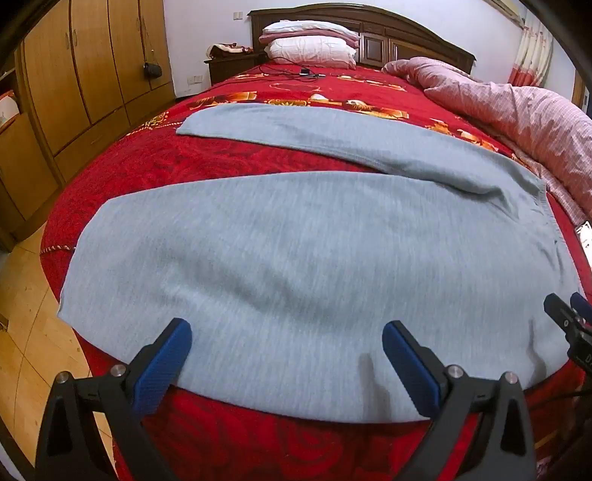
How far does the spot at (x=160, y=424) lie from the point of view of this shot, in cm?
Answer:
Approx. 7.6 centimeters
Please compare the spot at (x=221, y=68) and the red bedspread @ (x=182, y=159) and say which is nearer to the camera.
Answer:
The red bedspread @ (x=182, y=159)
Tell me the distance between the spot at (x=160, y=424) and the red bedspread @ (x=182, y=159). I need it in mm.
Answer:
Approx. 242 millimeters
